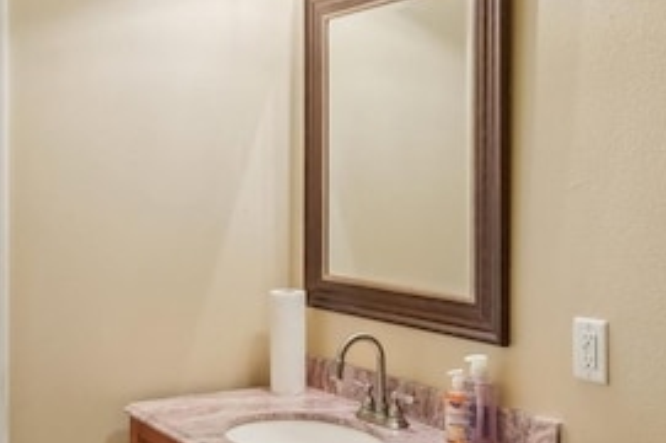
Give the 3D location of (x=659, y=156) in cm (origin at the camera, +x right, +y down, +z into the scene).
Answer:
(57, -12, 162)

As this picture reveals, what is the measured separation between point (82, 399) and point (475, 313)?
1033mm

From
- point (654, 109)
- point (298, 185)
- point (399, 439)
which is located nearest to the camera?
point (654, 109)

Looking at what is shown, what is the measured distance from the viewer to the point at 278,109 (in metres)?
2.55

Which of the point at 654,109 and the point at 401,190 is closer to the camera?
the point at 654,109

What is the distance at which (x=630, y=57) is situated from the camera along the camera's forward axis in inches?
65.8

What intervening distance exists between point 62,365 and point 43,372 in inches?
2.1

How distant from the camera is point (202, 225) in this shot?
7.94 ft

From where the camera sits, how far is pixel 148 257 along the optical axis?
2326 millimetres

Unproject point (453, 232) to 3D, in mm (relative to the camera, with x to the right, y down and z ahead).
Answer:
(267, 25, 2034)

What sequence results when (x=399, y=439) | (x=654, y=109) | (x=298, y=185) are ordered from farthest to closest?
(x=298, y=185)
(x=399, y=439)
(x=654, y=109)

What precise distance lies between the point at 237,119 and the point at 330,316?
2.03ft

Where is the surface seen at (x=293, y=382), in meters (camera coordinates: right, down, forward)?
(-0.11, 0.44, 2.38)

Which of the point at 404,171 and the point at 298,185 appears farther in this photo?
the point at 298,185

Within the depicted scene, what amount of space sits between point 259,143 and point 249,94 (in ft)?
0.48

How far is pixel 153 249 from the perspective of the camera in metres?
2.34

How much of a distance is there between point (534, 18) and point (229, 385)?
1.29 metres

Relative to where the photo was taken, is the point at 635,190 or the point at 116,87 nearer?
the point at 635,190

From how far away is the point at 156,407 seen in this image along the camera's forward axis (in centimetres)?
221

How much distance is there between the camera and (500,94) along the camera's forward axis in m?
1.89

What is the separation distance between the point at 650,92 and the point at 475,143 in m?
0.41

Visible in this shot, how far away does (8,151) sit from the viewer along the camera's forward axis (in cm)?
208

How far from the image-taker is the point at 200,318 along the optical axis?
2414 mm
